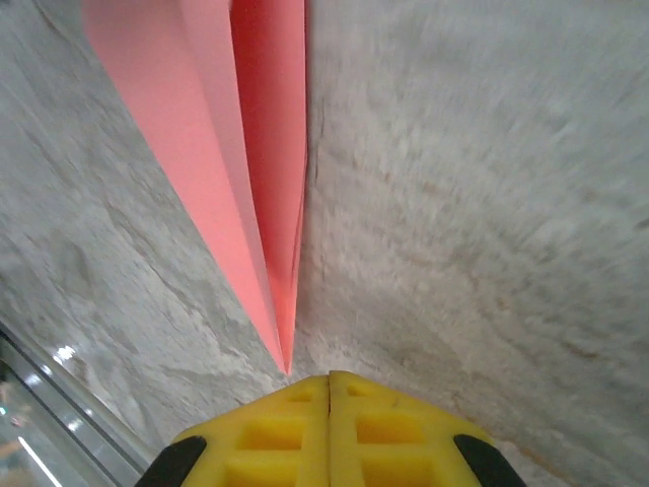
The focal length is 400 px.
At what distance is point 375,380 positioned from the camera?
10.4 cm

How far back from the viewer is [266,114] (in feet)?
0.325

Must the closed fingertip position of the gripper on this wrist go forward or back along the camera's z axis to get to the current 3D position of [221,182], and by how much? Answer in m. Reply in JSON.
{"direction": "forward", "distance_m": 0.020}

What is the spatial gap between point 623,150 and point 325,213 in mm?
62

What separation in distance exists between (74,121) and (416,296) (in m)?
0.157

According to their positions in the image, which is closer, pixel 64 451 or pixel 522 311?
pixel 522 311

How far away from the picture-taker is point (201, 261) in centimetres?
13.5

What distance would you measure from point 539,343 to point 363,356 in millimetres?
43

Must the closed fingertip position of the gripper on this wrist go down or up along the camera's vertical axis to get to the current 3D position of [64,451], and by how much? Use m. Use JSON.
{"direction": "down", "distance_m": 0.104}

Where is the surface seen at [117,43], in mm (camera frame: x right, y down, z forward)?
(-70, -68, 132)

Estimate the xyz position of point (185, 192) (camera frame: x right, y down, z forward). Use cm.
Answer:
(-4.5, -1.7, 12.7)

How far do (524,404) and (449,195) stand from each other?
1.86 inches

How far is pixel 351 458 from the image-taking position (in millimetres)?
58

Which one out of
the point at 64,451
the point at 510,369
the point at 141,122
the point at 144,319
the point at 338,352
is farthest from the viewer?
the point at 64,451

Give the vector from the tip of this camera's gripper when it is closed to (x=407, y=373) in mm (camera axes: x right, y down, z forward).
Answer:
(19, -3, 5)

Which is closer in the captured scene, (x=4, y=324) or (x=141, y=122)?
(x=141, y=122)

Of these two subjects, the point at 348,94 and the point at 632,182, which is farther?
the point at 348,94

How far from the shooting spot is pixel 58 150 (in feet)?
0.577

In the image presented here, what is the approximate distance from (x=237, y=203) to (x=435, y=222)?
55 mm

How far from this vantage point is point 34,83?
174 millimetres

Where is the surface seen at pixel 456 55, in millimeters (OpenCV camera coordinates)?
(25, -36, 76)

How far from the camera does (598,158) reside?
67mm

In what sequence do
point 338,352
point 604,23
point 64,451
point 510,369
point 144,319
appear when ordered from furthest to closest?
point 64,451, point 144,319, point 338,352, point 510,369, point 604,23

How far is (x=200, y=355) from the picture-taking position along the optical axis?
0.485ft

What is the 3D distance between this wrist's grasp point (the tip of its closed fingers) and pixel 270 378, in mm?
40

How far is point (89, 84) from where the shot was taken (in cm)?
15.0

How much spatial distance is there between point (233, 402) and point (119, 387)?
3.43 inches
